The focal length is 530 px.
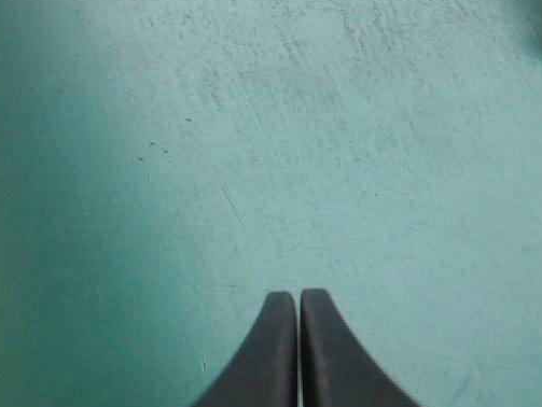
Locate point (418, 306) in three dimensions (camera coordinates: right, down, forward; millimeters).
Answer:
(89, 62, 321)

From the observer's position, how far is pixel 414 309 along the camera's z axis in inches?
12.59

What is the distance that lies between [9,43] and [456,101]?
0.328m

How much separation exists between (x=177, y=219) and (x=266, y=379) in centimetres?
26.6

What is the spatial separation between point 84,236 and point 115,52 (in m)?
0.145

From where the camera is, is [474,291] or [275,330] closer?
[275,330]

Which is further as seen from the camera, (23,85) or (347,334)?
(23,85)

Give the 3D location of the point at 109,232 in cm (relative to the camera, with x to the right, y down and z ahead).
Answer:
(-10.0, 1.8, 33.5)

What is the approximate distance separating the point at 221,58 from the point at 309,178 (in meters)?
0.118

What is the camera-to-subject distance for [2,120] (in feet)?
1.206

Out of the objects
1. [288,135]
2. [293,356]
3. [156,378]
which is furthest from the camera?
[288,135]

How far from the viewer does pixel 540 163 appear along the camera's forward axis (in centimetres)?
36.7

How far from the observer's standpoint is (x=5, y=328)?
0.309m

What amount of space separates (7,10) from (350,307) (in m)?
0.334

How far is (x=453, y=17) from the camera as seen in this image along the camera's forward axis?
1.388 ft

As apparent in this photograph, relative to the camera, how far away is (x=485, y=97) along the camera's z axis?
0.389 metres

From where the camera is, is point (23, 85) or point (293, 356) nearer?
point (293, 356)

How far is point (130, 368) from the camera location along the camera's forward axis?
302 millimetres

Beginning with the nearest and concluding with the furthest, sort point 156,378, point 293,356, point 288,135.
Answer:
point 293,356 < point 156,378 < point 288,135

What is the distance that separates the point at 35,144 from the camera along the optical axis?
1.182 feet

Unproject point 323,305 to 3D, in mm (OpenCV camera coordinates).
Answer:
(11, 21, 108)

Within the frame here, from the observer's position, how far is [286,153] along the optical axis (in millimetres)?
364

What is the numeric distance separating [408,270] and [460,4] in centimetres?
23.8
